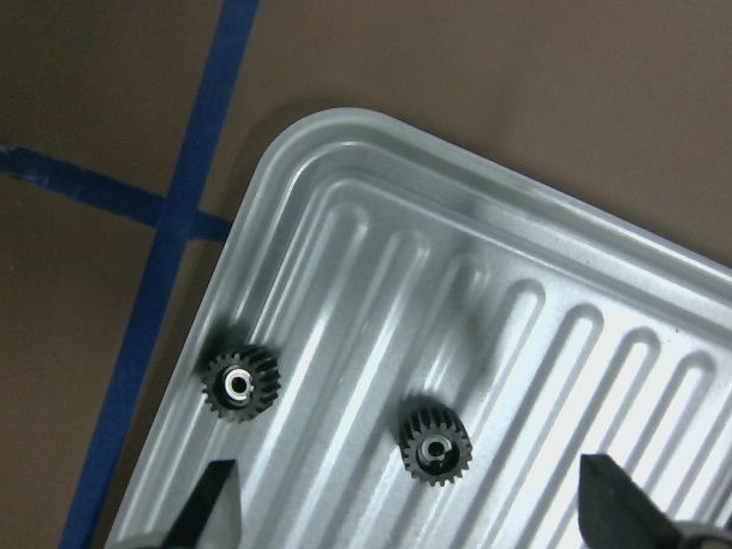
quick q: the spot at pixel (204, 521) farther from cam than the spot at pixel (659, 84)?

Nope

